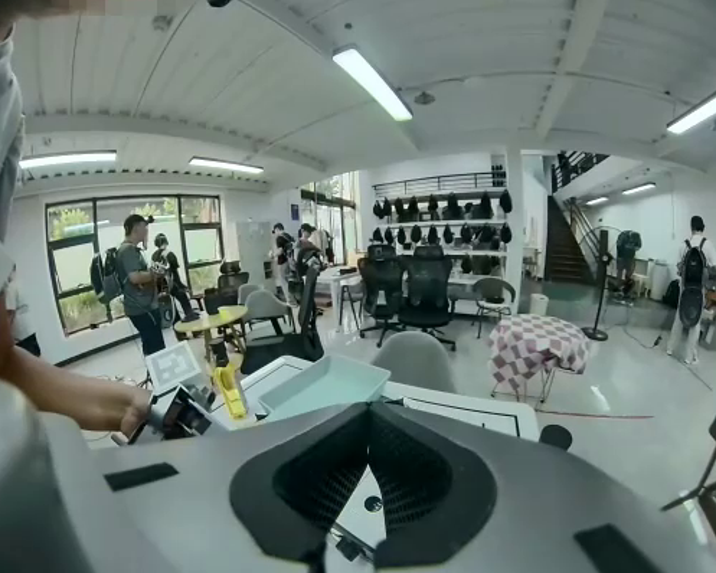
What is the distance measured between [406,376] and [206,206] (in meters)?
5.381

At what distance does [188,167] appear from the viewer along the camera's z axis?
3.250 m

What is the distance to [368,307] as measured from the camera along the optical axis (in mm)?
2495

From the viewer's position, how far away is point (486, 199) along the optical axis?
248.2 centimetres

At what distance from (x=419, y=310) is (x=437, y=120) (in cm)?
264.4

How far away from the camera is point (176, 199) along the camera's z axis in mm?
3647

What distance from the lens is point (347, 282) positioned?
3057 millimetres

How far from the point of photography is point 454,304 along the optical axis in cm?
205.5

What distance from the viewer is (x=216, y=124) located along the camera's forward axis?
7.273 ft

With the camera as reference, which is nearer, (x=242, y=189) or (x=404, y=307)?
(x=404, y=307)

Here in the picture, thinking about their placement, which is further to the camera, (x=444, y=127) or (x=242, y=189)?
(x=242, y=189)

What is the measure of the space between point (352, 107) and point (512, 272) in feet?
10.395

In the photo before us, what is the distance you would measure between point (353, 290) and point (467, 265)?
5.241 feet

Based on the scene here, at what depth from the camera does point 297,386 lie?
0.406 metres

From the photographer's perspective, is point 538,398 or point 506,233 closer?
point 538,398

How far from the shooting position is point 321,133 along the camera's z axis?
2.942 m

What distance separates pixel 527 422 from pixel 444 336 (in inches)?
90.46

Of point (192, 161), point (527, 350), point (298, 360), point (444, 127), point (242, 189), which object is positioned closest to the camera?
point (298, 360)

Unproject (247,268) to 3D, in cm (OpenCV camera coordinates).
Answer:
(-240.3, -40.4, 448.3)

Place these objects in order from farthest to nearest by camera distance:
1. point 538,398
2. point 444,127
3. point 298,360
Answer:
point 444,127, point 538,398, point 298,360

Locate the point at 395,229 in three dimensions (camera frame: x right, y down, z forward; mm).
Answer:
(576, -888, 3312)

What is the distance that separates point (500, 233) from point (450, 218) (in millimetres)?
712

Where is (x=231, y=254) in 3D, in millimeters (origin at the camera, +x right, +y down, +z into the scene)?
(-2799, -734, 4475)
